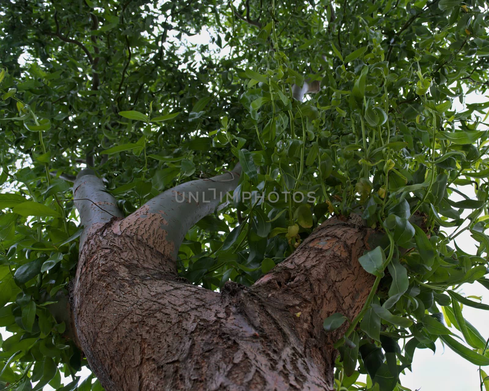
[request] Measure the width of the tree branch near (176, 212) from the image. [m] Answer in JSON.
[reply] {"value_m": 0.13}
